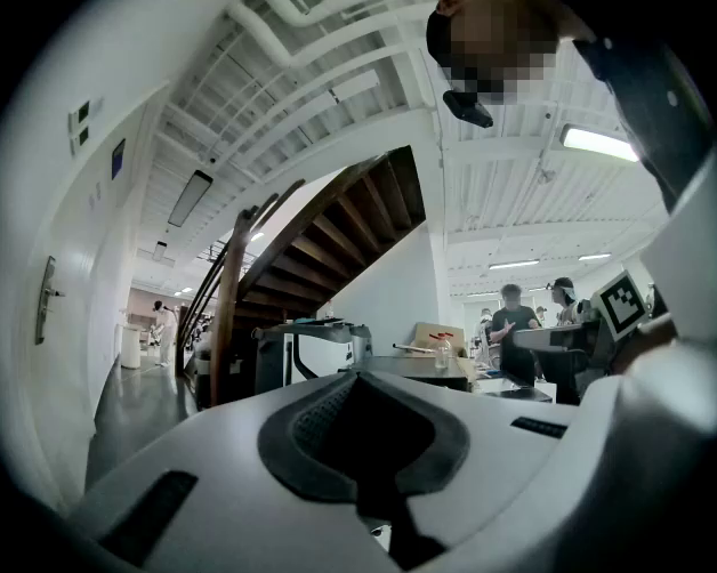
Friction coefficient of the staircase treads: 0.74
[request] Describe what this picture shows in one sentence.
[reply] A fisheye view of a white-walled indoor workspace shows a dark wooden staircase in the middle, a door on the left, and several people and cluttered tables on the right.
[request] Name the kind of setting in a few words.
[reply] An indoor workshop or lab-like space
[request] Can you measure pixel [365, 164] to the dark staircase near [339, 224]?
[reply] Around 0.63 m, point to point.
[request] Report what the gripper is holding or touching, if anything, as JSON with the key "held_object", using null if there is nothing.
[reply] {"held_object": null}
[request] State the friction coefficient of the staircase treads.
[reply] 0.74
